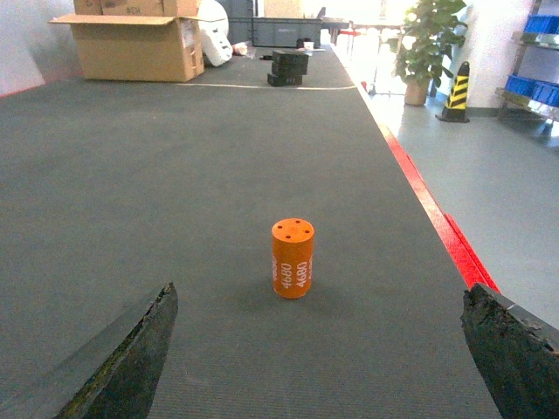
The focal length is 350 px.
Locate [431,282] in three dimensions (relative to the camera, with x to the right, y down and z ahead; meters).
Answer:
(0.178, 0.078, 0.421)

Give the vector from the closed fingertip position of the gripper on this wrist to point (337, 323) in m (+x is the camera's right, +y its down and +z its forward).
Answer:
(0.046, 0.087, 0.263)

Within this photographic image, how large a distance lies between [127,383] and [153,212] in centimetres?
51.7

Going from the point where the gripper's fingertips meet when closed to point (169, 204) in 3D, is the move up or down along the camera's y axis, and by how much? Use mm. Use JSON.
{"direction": "up", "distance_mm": 44}

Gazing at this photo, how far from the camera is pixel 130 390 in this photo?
0.07 meters

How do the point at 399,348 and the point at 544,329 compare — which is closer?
the point at 544,329

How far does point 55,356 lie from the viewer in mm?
326

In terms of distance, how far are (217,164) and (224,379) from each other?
0.51 metres

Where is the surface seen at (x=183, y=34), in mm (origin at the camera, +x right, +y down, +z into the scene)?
(-414, -757, 1434)

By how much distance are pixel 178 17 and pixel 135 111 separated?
540 mm

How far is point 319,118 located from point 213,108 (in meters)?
0.35

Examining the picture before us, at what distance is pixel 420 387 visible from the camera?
304 millimetres

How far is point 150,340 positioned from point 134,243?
17.24 inches

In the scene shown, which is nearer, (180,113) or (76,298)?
(76,298)

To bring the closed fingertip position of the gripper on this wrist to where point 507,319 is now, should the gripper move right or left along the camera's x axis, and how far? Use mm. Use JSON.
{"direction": "right", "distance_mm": 43}

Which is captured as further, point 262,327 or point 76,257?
point 76,257

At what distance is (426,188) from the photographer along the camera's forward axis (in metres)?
0.65

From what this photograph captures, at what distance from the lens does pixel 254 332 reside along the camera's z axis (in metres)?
0.35

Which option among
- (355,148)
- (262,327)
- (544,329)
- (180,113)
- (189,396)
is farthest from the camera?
(180,113)

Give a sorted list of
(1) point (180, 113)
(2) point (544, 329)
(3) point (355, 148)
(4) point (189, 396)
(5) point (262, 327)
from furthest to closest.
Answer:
(1) point (180, 113)
(3) point (355, 148)
(5) point (262, 327)
(4) point (189, 396)
(2) point (544, 329)

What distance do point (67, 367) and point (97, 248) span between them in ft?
1.50

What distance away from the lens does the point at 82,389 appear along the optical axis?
0.207 feet

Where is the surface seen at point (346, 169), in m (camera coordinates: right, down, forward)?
(0.128, -0.099, 0.725)

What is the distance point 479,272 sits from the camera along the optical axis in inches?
17.22

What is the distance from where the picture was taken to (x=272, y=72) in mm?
1498

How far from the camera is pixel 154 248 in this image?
1.553ft

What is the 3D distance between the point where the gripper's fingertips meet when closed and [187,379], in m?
0.26
